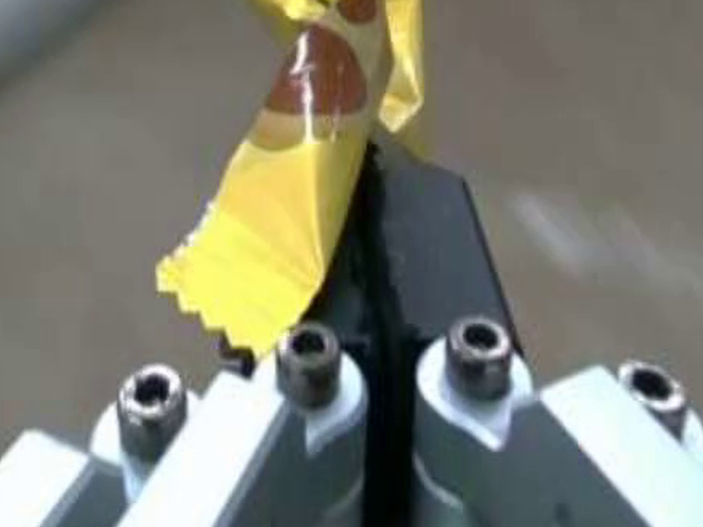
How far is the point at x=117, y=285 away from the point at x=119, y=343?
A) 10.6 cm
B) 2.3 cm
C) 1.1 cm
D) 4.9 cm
A
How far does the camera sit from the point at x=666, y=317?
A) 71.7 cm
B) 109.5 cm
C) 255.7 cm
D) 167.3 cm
A
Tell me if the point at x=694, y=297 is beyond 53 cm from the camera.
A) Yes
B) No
A
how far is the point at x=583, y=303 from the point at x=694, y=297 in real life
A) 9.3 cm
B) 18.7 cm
A
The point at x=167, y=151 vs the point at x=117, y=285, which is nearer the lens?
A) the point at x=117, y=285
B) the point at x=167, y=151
A
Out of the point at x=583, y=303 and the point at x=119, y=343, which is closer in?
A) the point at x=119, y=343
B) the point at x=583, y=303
B
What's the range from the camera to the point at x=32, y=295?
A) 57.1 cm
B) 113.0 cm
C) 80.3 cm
B
